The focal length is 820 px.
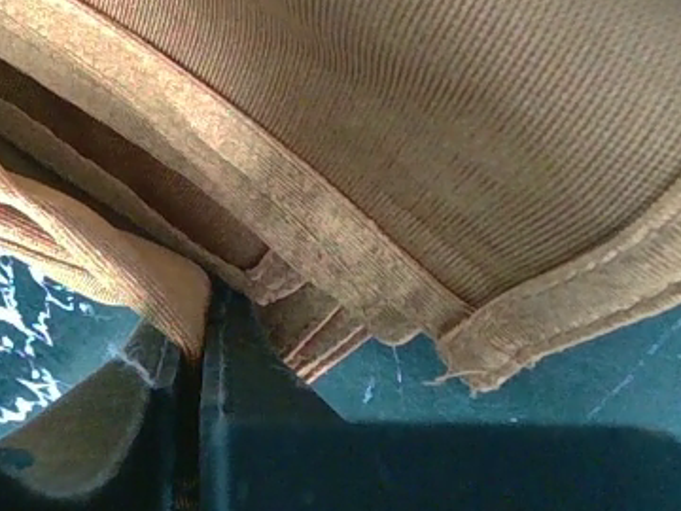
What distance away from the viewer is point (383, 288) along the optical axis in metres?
0.116

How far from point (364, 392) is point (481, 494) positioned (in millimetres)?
122

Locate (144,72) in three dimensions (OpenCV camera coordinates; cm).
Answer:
(-2.6, -2.4, 10.5)

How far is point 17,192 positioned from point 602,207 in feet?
0.288

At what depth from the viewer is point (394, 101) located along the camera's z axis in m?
0.092

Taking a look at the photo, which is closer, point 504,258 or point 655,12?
point 655,12

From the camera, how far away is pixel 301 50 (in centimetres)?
9.3

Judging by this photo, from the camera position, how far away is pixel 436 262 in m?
0.109

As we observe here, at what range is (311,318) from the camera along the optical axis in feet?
0.447

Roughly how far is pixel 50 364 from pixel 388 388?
0.112 metres

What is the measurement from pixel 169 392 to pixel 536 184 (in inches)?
1.86

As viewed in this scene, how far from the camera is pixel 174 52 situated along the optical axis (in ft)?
0.334

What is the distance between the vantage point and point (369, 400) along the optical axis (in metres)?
0.155

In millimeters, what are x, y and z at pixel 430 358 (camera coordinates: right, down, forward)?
(14, 17, 138)

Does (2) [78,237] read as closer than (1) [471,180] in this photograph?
No

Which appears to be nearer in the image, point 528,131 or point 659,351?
point 528,131

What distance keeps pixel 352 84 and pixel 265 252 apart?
46mm

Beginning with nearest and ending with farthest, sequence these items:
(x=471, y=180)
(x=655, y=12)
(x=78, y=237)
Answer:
(x=655, y=12), (x=471, y=180), (x=78, y=237)

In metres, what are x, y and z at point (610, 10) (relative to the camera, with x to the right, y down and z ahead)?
(0.024, -0.022, 0.075)

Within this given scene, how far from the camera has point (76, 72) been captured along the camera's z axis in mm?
112

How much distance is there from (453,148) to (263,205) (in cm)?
3.1

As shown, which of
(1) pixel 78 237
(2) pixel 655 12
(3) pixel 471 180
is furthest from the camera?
(1) pixel 78 237

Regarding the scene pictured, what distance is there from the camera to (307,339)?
0.139m
